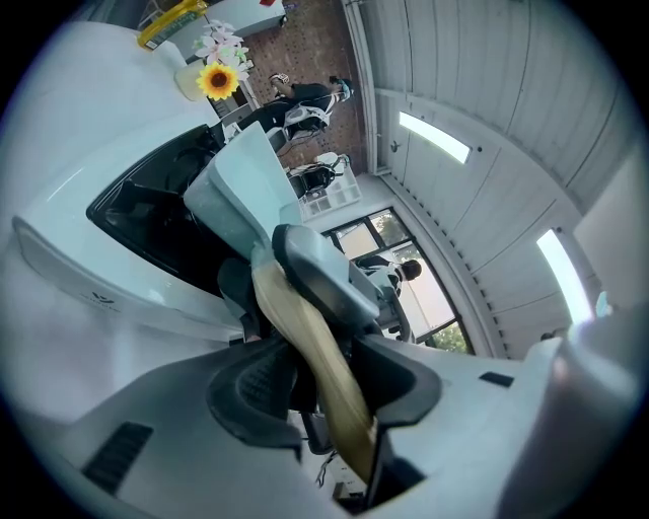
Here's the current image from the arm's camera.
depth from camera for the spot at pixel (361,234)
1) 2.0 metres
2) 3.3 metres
2
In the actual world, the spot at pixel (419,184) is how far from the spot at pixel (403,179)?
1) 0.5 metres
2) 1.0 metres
1
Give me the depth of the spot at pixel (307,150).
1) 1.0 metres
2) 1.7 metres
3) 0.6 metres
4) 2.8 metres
4
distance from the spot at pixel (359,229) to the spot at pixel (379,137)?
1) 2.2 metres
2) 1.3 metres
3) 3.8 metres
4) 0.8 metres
1
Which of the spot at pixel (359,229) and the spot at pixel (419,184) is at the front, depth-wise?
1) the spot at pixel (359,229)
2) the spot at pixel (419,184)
2
